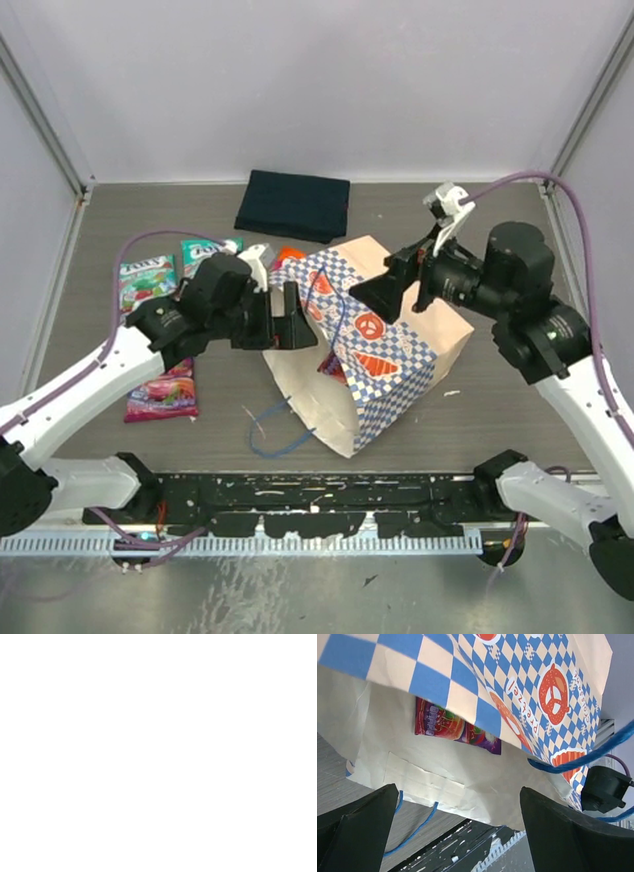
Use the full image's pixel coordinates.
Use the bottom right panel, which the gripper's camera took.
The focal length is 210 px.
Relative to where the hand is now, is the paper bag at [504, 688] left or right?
right
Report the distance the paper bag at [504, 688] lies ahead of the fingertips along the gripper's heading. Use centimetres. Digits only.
4
